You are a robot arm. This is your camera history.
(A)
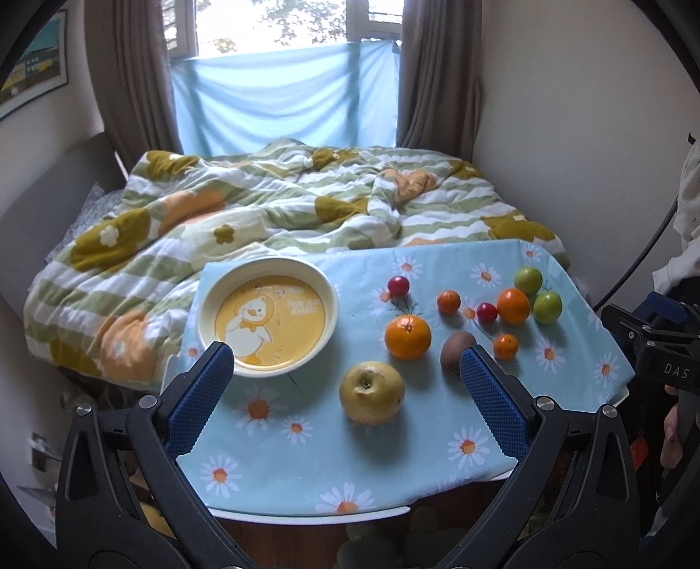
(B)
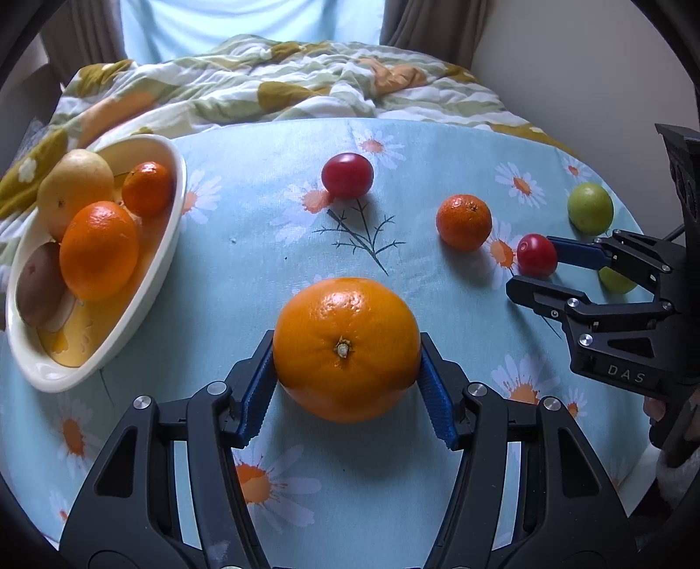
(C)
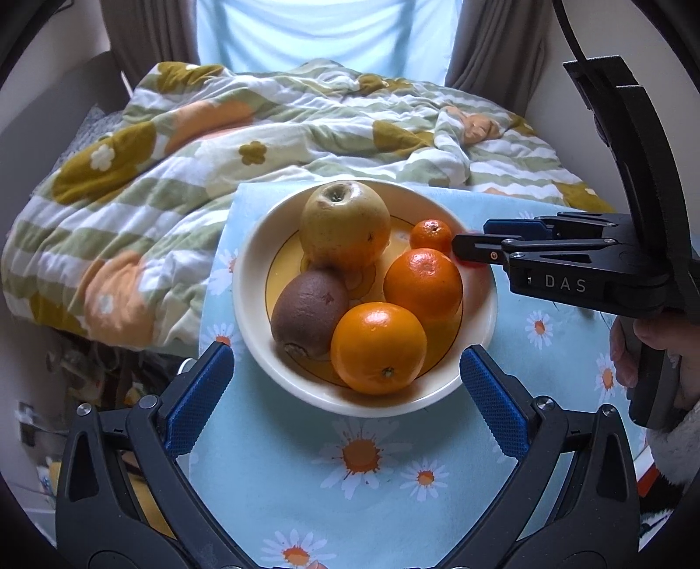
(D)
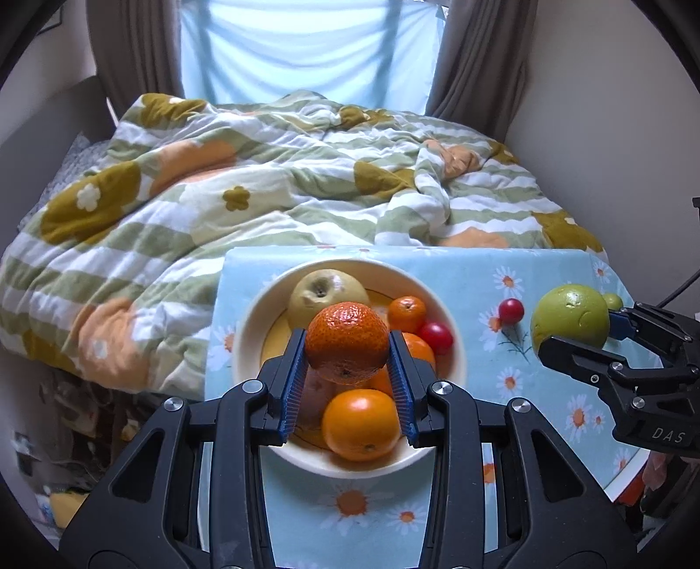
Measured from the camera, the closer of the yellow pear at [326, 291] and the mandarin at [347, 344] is the mandarin.
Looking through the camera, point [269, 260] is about 30 cm away.
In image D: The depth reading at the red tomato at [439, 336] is 22 cm.
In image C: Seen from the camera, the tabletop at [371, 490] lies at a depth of 14 cm.
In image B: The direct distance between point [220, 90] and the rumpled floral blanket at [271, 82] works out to 15 cm.
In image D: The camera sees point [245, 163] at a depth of 69 cm.
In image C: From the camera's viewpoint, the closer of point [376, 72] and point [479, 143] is point [479, 143].
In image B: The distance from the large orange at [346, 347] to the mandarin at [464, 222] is 10 cm.
